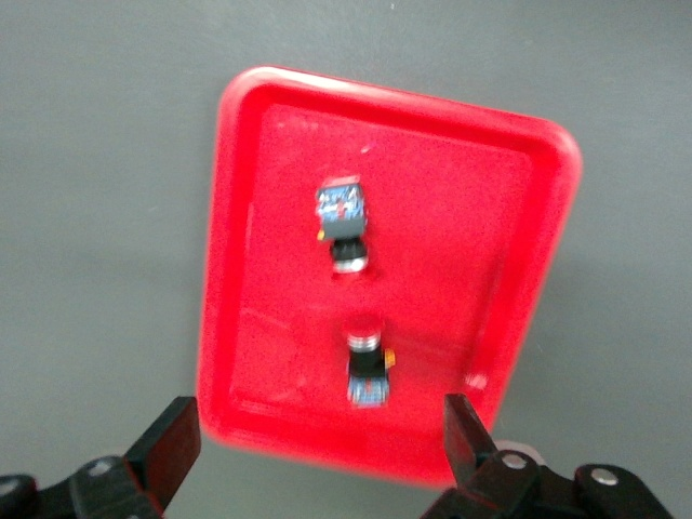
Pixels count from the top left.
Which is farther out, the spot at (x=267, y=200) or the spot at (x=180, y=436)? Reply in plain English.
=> In terms of distance to the camera, between the spot at (x=267, y=200) and the spot at (x=180, y=436) the larger belongs to the spot at (x=267, y=200).
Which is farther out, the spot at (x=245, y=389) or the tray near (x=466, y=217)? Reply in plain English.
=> In terms of distance to the camera, between the spot at (x=245, y=389) and the tray near (x=466, y=217) the larger belongs to the spot at (x=245, y=389).
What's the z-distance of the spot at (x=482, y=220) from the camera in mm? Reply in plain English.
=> The camera is separated from the spot at (x=482, y=220) by 342 mm.
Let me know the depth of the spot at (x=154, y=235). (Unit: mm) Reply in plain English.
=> The photo places the spot at (x=154, y=235) at a depth of 367 mm.
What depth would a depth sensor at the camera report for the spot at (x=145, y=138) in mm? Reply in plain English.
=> The photo places the spot at (x=145, y=138) at a depth of 342 mm.
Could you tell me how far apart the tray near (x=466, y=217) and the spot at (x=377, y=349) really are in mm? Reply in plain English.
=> Taking depth into account, the tray near (x=466, y=217) and the spot at (x=377, y=349) are 135 mm apart.
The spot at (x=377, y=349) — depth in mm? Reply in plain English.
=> The depth of the spot at (x=377, y=349) is 365 mm.
